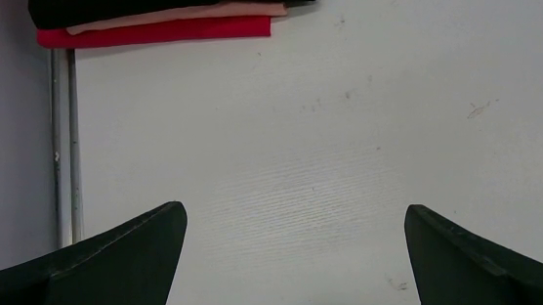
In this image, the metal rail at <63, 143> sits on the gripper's left.
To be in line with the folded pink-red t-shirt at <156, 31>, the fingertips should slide 15 cm left.
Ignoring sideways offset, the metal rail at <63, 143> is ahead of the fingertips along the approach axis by 19 cm.
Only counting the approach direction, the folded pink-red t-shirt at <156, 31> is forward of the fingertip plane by 28 cm.
